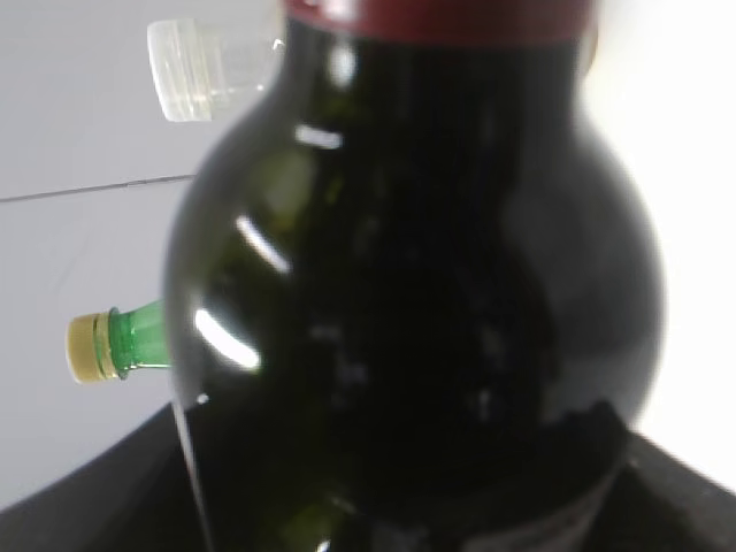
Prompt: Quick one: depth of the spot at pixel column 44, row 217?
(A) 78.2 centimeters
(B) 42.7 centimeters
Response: B

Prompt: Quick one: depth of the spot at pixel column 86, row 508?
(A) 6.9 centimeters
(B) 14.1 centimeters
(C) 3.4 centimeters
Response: A

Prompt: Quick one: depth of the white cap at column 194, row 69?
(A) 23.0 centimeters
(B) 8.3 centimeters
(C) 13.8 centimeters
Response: A

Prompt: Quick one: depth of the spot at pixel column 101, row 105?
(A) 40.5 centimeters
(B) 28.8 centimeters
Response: A

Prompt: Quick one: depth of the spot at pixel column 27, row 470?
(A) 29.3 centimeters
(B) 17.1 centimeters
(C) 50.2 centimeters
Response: C

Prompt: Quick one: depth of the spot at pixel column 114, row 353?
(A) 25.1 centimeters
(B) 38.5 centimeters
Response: A

